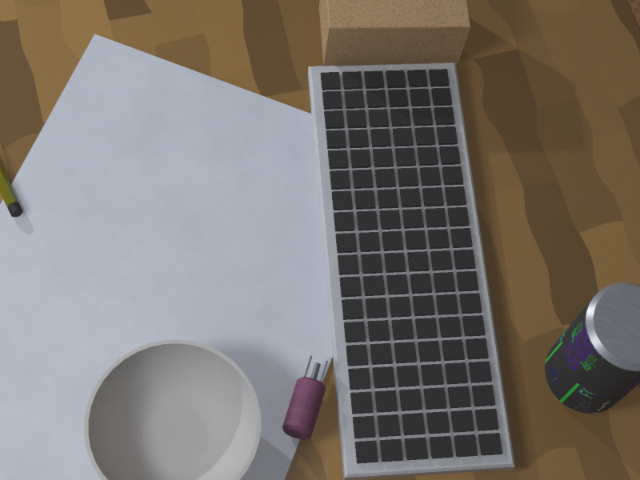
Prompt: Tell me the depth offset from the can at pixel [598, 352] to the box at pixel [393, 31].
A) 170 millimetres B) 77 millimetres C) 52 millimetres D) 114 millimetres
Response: A

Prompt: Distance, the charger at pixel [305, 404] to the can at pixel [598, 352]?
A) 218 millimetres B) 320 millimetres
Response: A

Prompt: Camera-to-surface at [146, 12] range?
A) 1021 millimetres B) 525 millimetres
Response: A

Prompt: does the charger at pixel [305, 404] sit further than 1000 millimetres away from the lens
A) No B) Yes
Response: A

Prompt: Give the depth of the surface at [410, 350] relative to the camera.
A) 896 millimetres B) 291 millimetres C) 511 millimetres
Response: A

